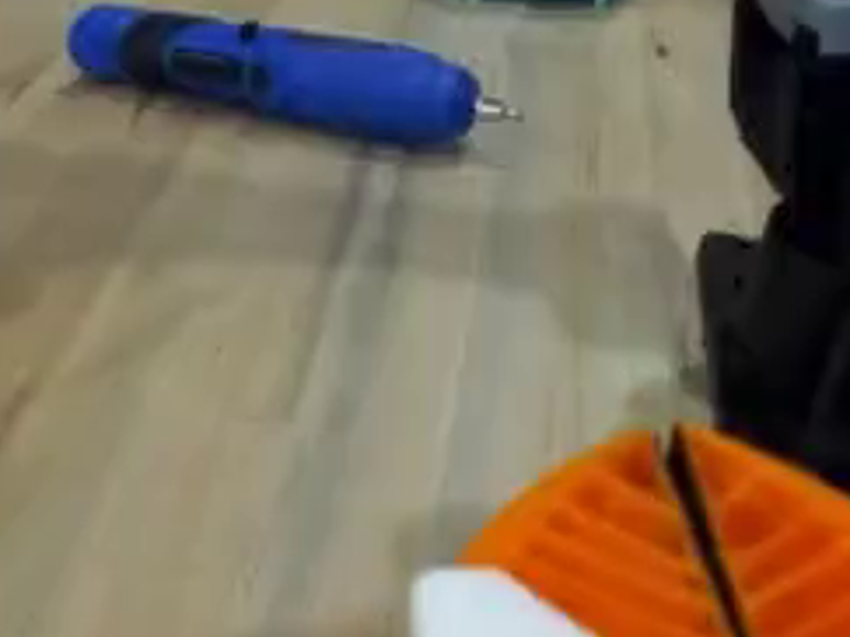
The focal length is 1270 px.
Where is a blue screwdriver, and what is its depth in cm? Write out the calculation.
Position in the image: (365, 89)
Edges: (66, 45), (516, 112)
Apparent size = √((516 - 66)² + (112 - 45)²) = 455 px
Real size ≈ 23.4 cm
Depth = focal length · real size / apparent size = 1270 · 23.4 / 455 = 65.3 cm
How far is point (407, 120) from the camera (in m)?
0.612
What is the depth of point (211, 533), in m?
0.400
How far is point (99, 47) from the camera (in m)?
0.628
